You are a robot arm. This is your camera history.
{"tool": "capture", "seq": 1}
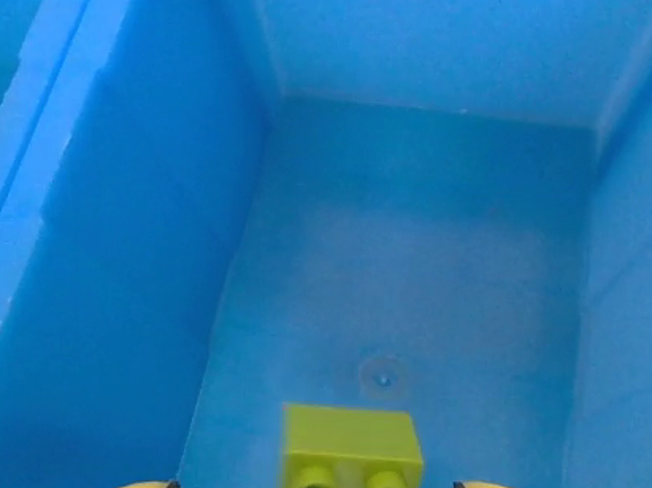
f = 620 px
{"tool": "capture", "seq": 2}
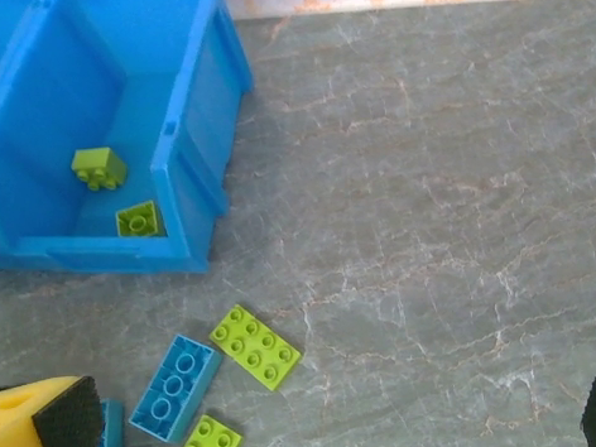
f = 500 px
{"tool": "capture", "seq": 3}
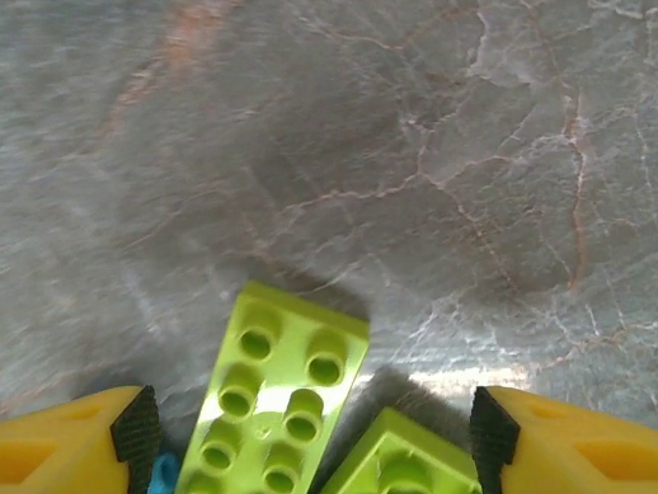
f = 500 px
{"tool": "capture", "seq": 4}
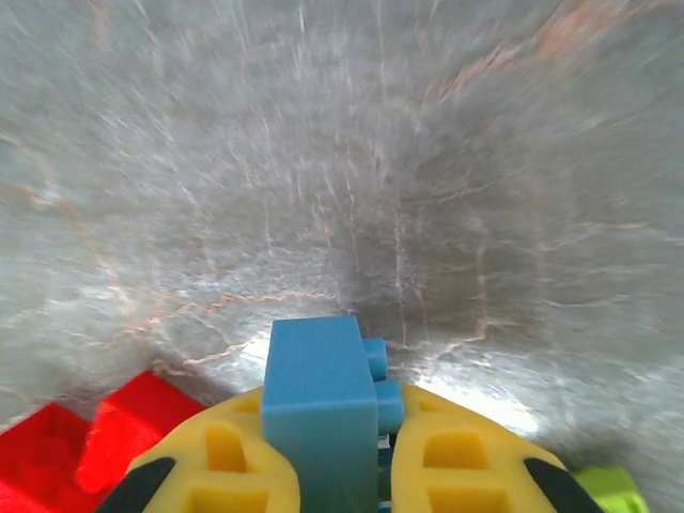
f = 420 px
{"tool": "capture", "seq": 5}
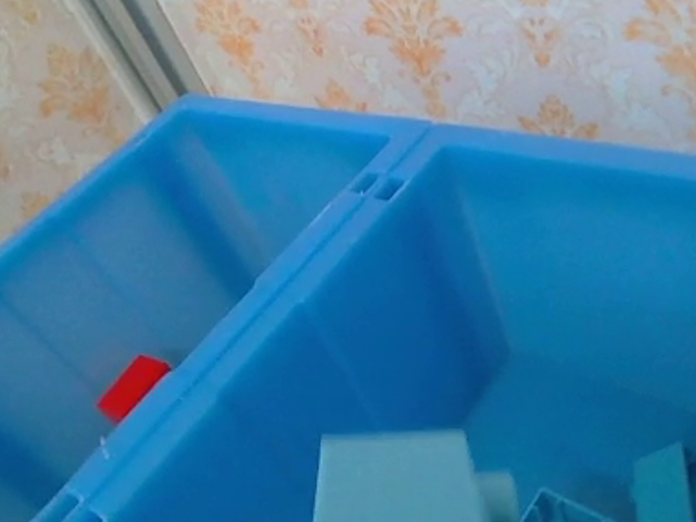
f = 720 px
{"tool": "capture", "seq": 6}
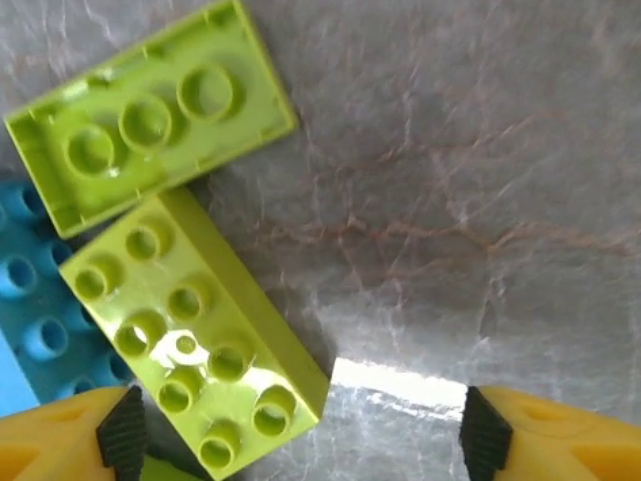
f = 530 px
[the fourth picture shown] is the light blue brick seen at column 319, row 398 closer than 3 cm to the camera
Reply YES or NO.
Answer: NO
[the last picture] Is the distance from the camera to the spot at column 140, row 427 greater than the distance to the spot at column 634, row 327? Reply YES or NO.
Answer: NO
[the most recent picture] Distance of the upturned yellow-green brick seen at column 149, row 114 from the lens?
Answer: 12.1 cm
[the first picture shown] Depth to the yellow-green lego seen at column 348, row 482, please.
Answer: 12.3 cm
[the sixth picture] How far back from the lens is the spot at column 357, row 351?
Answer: 13.7 cm
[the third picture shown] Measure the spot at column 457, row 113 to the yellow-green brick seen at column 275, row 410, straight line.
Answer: 7.9 cm
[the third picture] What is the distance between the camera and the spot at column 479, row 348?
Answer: 12.0 cm
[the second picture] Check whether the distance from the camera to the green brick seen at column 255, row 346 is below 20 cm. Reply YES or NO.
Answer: NO
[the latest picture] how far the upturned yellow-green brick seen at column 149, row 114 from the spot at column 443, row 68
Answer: 6.9 cm
